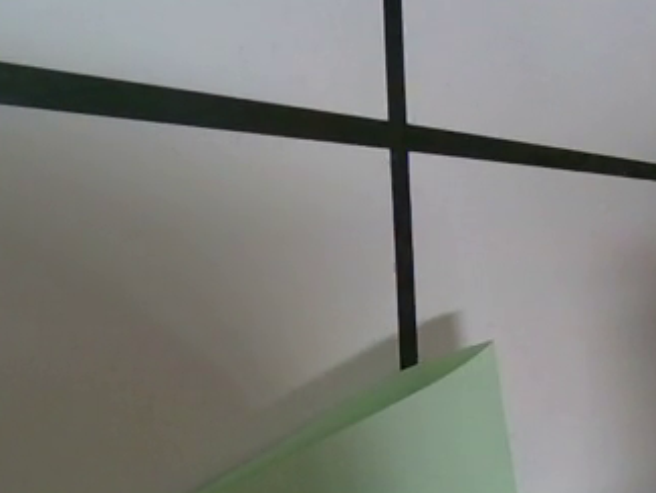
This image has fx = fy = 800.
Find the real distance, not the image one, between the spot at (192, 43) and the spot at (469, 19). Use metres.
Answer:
roughly 0.053 m
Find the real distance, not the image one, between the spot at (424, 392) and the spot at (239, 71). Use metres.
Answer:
roughly 0.053 m
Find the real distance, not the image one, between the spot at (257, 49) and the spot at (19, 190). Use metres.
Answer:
roughly 0.035 m
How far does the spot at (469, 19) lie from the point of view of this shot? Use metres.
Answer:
Somewhere near 0.130 m.
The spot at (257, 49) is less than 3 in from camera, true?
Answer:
no
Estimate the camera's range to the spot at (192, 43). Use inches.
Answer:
Roughly 3.7 in from the viewpoint.
